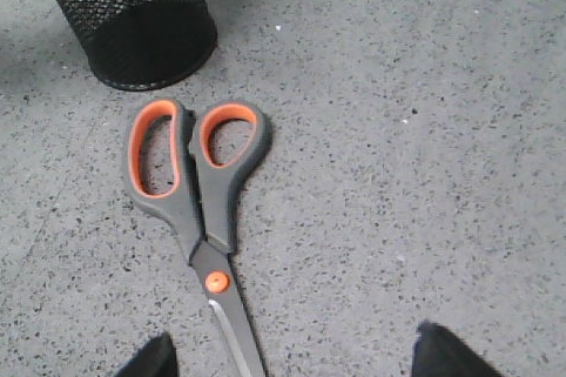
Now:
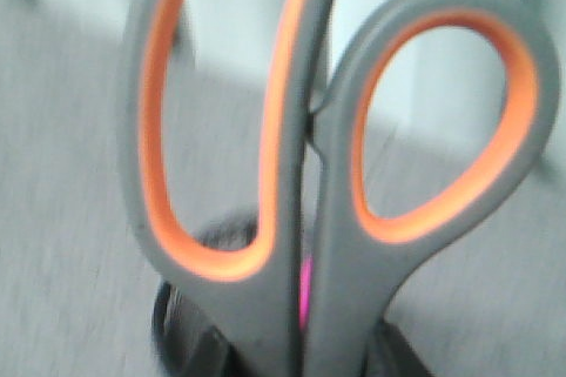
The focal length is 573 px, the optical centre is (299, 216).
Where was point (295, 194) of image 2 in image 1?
moved
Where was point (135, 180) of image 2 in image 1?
moved
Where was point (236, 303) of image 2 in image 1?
moved
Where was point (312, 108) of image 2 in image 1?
moved
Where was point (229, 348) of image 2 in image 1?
on the gripper
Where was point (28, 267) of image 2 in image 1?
out of view
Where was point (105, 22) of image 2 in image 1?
out of view
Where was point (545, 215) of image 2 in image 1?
out of view
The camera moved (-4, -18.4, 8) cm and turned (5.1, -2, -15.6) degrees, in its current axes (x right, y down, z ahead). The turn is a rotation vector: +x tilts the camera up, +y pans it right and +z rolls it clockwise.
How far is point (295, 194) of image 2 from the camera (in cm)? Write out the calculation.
In image 1: it moved, so can't triangulate
Depth by eye: about 10.6 cm
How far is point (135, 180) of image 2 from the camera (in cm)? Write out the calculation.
In image 1: it moved, so can't triangulate
Depth by eye: about 10.7 cm
